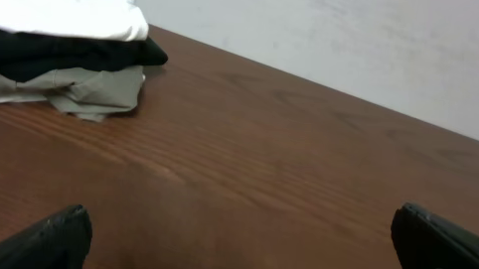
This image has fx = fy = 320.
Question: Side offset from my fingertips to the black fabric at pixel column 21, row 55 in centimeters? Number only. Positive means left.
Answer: +19.4

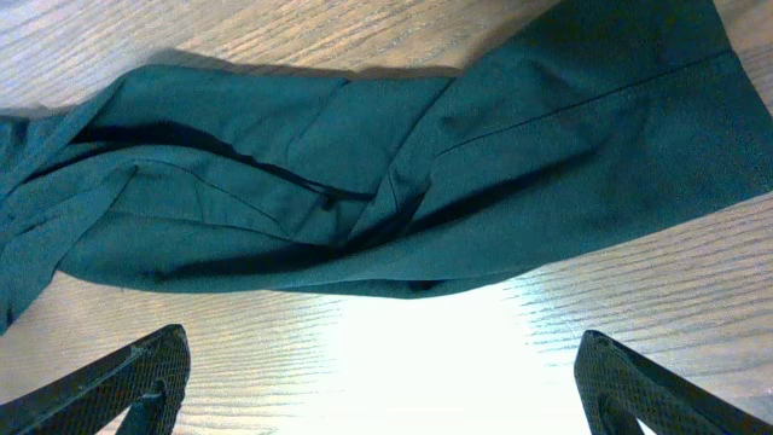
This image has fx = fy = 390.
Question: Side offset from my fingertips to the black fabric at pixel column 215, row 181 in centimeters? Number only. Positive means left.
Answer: +12.3

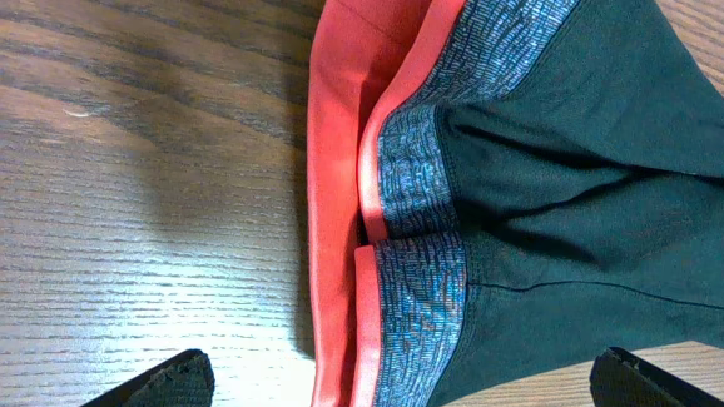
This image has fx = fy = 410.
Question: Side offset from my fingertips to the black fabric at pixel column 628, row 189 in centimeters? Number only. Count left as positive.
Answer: -12.8

